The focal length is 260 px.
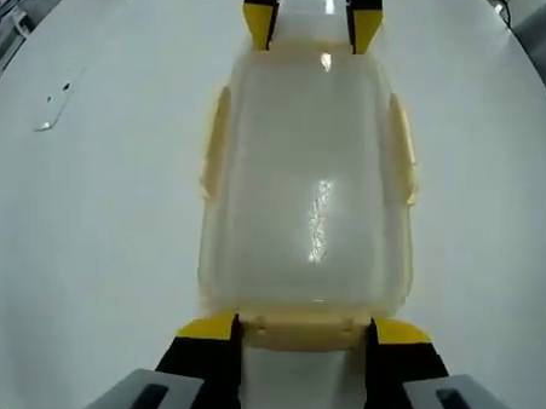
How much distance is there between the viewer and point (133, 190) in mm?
150

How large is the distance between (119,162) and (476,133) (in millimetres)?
259

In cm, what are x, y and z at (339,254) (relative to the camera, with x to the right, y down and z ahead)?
(3.3, 2.5, 12.2)

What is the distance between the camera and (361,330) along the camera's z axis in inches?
3.89

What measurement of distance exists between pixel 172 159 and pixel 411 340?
0.159 m

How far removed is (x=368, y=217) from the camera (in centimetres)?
12.7

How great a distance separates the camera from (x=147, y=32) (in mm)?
207

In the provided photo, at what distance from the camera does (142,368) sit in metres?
0.117

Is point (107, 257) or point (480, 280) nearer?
point (480, 280)

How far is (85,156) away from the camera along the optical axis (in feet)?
0.540

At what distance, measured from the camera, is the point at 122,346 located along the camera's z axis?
12.2 centimetres

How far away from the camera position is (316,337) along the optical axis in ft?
0.337

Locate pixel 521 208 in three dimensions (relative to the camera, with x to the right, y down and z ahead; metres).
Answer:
(0.176, 0.004, 0.118)

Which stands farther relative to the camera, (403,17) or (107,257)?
(403,17)

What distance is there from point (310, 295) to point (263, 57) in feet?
0.540

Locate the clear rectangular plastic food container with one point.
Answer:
(306, 203)

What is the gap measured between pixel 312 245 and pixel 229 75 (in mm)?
132
